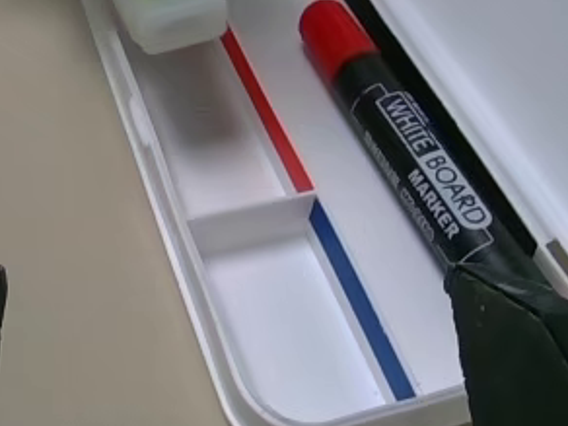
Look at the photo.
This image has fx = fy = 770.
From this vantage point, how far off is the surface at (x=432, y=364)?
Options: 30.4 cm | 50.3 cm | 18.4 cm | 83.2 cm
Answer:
18.4 cm
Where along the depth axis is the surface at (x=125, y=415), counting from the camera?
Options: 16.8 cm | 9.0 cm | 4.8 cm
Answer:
16.8 cm
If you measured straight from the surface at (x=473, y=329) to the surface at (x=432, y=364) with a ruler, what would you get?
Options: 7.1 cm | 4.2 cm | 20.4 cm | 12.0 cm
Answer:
7.1 cm
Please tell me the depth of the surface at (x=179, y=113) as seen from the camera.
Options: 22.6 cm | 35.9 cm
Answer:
22.6 cm
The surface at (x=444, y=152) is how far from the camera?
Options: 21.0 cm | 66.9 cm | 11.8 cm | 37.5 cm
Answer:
21.0 cm
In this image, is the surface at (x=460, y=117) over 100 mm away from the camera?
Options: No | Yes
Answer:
Yes
